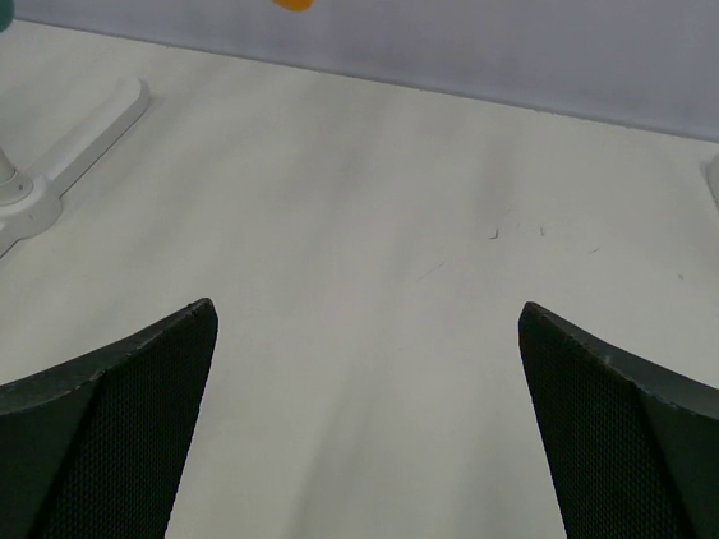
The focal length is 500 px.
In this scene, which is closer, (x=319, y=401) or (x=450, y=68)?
(x=319, y=401)

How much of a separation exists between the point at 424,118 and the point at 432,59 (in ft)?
0.280

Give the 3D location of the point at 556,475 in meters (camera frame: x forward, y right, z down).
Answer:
(0.121, 0.048, 0.050)

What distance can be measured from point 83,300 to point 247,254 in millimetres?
124

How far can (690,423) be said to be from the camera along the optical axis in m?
0.069

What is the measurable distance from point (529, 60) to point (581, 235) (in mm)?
223

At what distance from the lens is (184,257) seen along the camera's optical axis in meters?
0.405

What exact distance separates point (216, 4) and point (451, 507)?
58.6 cm

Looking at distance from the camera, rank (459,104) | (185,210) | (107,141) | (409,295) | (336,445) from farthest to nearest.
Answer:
(459,104), (107,141), (185,210), (409,295), (336,445)

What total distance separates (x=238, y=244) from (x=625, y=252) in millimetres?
320

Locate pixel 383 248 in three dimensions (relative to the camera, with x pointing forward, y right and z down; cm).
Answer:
(41.0, 2.0, -1.7)

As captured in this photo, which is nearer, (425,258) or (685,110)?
(425,258)

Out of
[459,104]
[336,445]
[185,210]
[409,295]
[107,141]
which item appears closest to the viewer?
[336,445]

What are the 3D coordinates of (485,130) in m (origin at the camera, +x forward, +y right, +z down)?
(0.508, 0.130, -0.143)

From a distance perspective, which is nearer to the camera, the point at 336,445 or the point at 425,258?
the point at 336,445

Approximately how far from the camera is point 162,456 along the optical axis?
0.382ft

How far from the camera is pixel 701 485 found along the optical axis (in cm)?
6.7

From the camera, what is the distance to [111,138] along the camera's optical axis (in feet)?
1.605

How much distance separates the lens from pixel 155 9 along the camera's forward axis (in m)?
0.618

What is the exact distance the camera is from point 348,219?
16.94 inches

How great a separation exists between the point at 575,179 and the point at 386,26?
0.876 feet

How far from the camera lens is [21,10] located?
2.239 feet

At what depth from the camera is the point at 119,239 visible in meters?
0.417
